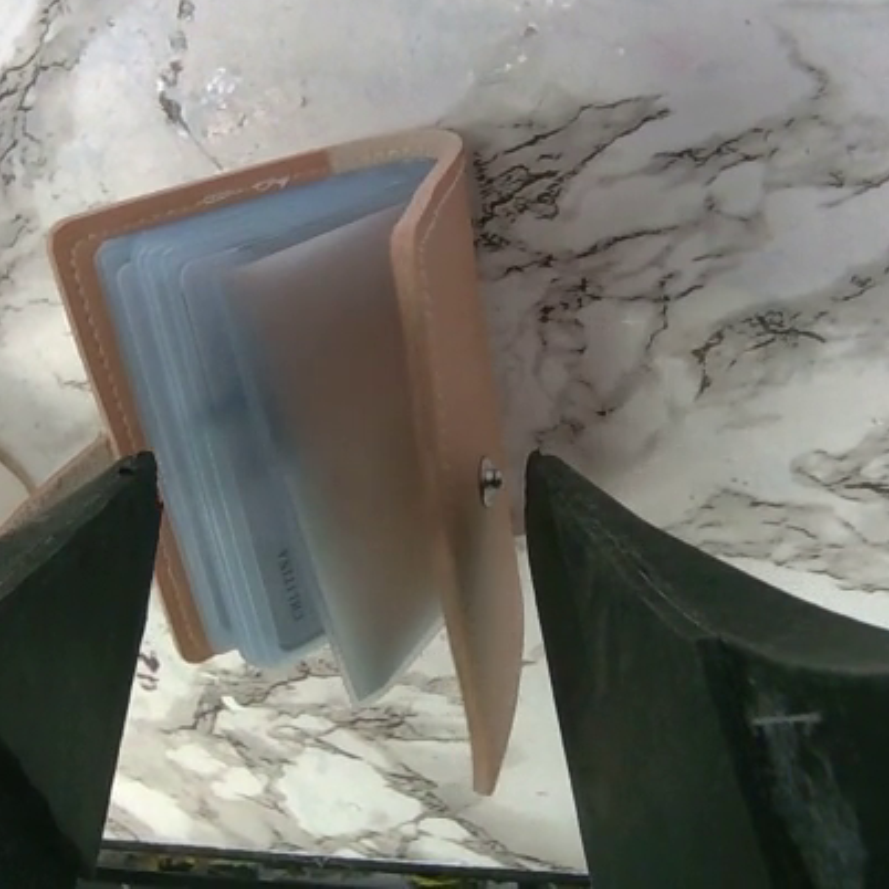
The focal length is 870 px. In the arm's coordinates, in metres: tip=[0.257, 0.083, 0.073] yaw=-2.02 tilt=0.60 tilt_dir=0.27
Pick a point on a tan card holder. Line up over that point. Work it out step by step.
Tan card holder: at (275, 315)
Where the gripper would land: (348, 468)
Offset right in the image: about -0.010 m
Offset up in the image: about 0.028 m
Image right, in the arm's axes = (cos(yaw), sin(yaw)) = (cos(-2.02), sin(-2.02)) = (-0.434, -0.901)
Image up, in the arm's axes = (-sin(yaw), cos(yaw)) = (0.901, -0.434)
Move = offset right * image right + offset up * image up = -0.010 * (-0.434, -0.901) + 0.028 * (0.901, -0.434) = (0.030, -0.003) m
Goal = tip + move = (0.257, 0.083) + (0.030, -0.003) = (0.287, 0.080) m
Distance to move = sqrt(0.030^2 + (-0.003)^2) = 0.030 m
Lined up already (within 0.02 m)? 0.030 >= 0.02, so no
